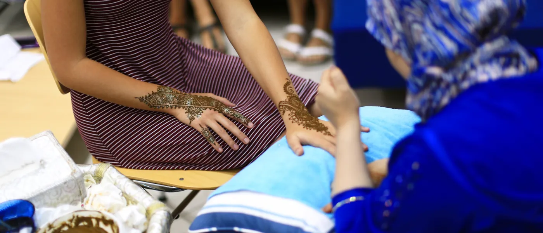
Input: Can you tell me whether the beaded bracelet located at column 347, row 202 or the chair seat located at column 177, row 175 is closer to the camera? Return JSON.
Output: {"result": "beaded bracelet"}
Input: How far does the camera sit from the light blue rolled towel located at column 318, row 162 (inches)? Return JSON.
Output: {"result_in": 51.1}
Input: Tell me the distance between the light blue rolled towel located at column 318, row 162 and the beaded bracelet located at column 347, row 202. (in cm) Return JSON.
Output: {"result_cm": 17.9}
